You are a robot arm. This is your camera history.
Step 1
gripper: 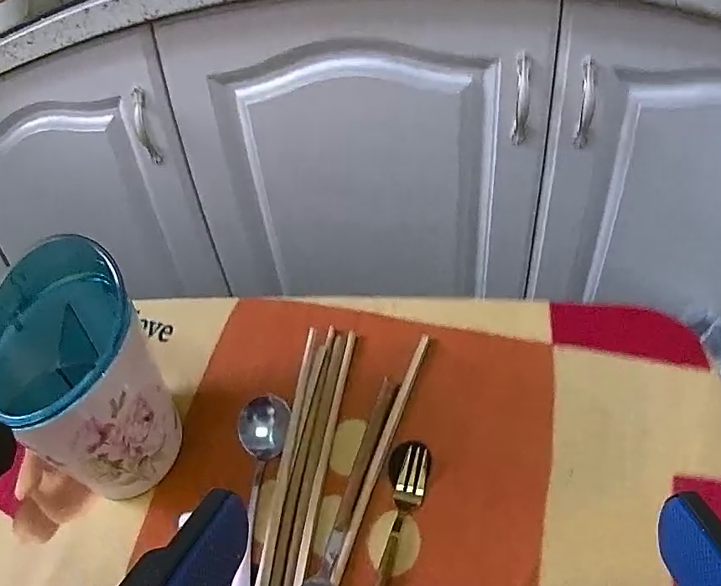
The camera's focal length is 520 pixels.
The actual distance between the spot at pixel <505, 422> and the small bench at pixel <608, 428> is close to 7 centimeters.
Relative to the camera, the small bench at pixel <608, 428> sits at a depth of 31 centimeters.
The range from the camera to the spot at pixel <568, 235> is 64 centimeters.
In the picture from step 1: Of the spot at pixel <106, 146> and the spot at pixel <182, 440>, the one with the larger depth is the spot at pixel <106, 146>.
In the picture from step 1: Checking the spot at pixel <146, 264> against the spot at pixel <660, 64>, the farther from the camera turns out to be the spot at pixel <146, 264>.
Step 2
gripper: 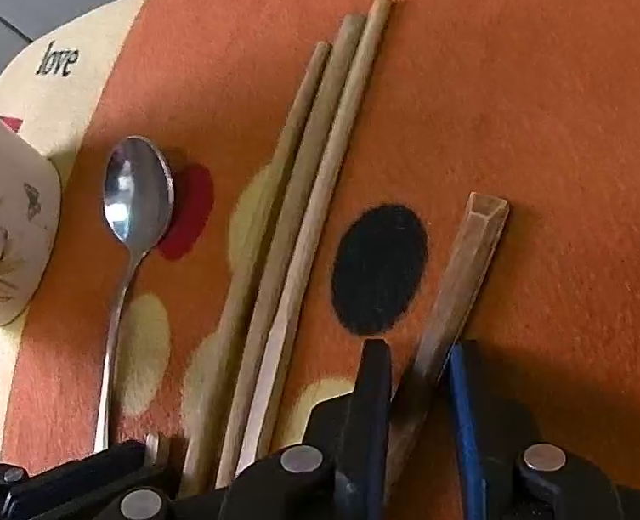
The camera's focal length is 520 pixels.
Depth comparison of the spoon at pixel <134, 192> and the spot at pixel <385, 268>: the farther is the spoon at pixel <134, 192>.
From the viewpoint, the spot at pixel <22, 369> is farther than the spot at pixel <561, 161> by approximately 9 centimeters.
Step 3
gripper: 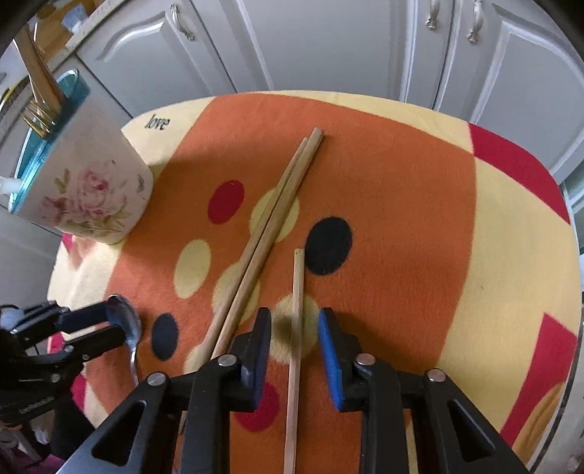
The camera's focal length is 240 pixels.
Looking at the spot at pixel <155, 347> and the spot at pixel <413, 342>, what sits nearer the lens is the spot at pixel <413, 342>.
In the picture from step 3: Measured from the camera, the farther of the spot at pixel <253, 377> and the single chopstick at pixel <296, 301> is the single chopstick at pixel <296, 301>.
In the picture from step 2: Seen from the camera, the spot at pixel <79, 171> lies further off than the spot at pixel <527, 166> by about 10 centimeters.
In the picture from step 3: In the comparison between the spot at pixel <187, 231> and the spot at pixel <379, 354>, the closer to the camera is the spot at pixel <379, 354>.
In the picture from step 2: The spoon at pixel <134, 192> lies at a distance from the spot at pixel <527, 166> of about 13 centimeters.
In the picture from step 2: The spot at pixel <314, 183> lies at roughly 16 centimeters from the camera.
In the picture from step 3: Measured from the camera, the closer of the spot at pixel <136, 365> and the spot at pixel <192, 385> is the spot at pixel <192, 385>.
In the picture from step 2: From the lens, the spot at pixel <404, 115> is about 15 centimeters away.
